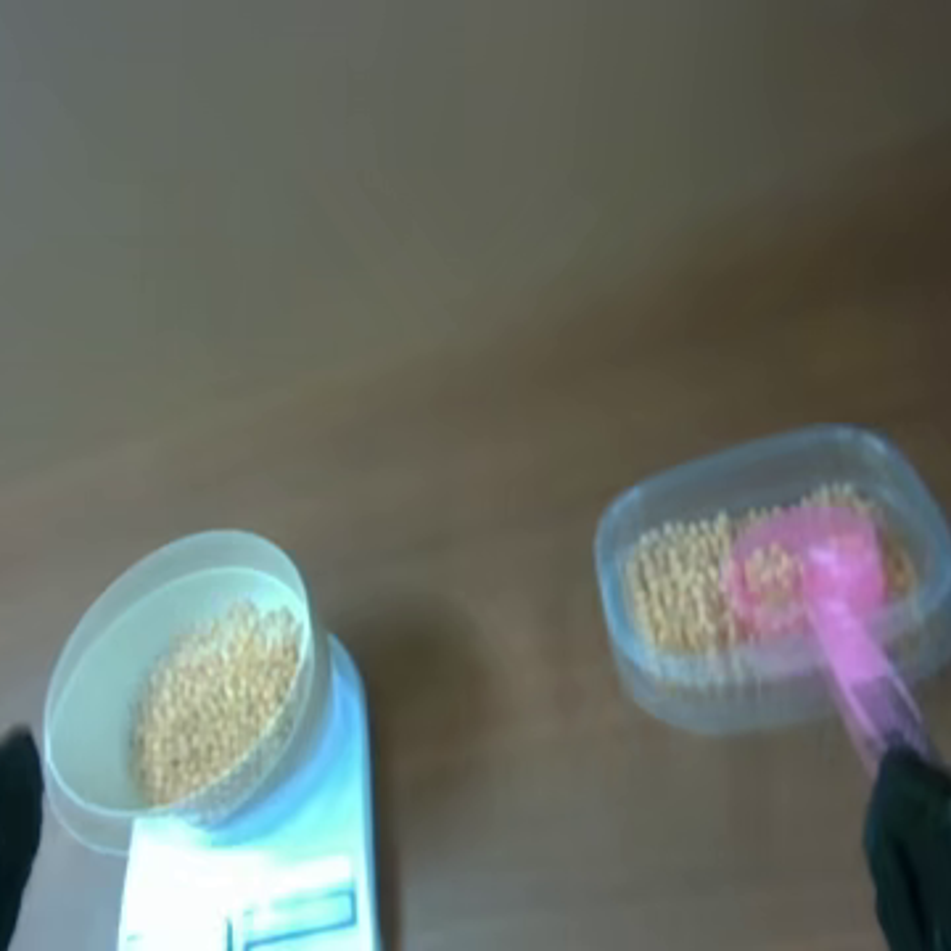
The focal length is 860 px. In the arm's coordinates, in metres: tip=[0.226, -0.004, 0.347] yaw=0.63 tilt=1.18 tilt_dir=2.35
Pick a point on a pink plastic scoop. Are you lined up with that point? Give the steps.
Pink plastic scoop: at (801, 577)
Going straight down, the gripper lands: below the picture
Gap right in the picture ≈ 0.074 m
Gap up in the picture ≈ 0.215 m
Picture right, in the arm's axes = (cos(yaw), sin(yaw)) = (cos(0.63), sin(0.63)) = (0.808, 0.589)
Picture up, in the arm's axes = (-sin(yaw), cos(yaw)) = (-0.589, 0.808)
Move = gap right × picture right + gap up × picture up = 0.074 × (0.808, 0.589) + 0.215 × (-0.589, 0.808) = (-0.067, 0.217) m
Target = tip + move = (0.226, -0.004) + (-0.067, 0.217) = (0.159, 0.213) m
Length of the move = √((-0.067)² + 0.217²) = 0.227 m
Lined up (within 0.02 m)? 0.227 ≥ 0.02, so no
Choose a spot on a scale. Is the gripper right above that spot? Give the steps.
Scale: at (262, 883)
Going straight down, the gripper lands: below the picture
Gap right in the picture ≈ -0.234 m
Gap up in the picture ≈ 0.104 m
Picture right, in the arm's axes = (cos(yaw), sin(yaw)) = (cos(0.63), sin(0.63)) = (0.808, 0.589)
Picture up, in the arm's axes = (-sin(yaw), cos(yaw)) = (-0.589, 0.808)
Move = gap right × picture right + gap up × picture up = -0.234 × (0.808, 0.589) + 0.104 × (-0.589, 0.808) = (-0.250, -0.054) m
Target = tip + move = (0.226, -0.004) + (-0.250, -0.054) = (-0.024, -0.058) m
Length of the move = √((-0.250)² + (-0.054)²) = 0.256 m
Lined up (within 0.02 m)? 0.256 ≥ 0.02, so no
